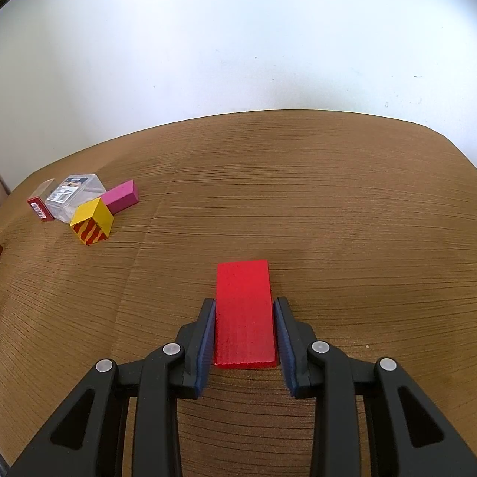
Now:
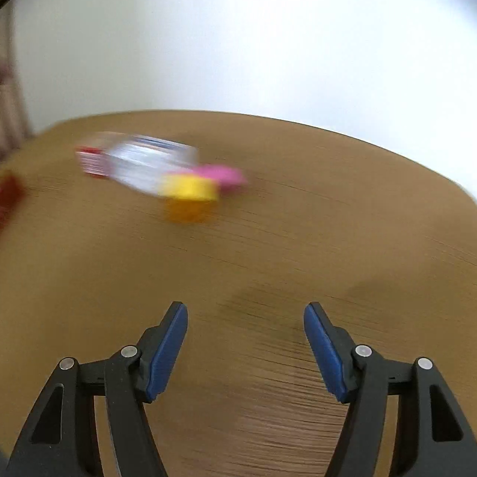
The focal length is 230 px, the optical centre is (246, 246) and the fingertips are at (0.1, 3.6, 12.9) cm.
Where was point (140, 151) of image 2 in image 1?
[67, 190]
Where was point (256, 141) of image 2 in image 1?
[164, 148]
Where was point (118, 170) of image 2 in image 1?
[58, 210]
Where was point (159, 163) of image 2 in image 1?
[78, 196]
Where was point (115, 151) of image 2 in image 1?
[52, 196]
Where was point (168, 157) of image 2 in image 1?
[85, 189]
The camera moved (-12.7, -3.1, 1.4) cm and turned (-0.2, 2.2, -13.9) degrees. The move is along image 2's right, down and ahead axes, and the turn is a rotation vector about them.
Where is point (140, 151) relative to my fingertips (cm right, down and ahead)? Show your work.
Match in image 1: (67, 190)
Lens distortion: too large to triangulate
Estimated depth: about 19.7 cm
Right of the camera: about -10.6 cm
Down from the camera: about -9.5 cm
Offset = (right, down, depth) - fingertips = (-10.6, -9.5, 19.7) - (0.1, 3.6, 12.9) = (-10.7, -13.1, 6.8) cm
Between the fingers? no
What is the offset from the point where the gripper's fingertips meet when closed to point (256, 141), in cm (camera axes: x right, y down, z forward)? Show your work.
Match in image 1: (164, 148)
Lens distortion: too large to triangulate
Estimated depth: about 28.9 cm
Right of the camera: about 1.3 cm
Down from the camera: about -14.2 cm
Offset = (right, down, depth) - fingertips = (1.3, -14.2, 28.9) - (0.1, 3.6, 12.9) = (1.2, -17.8, 16.0) cm
Between the fingers? no
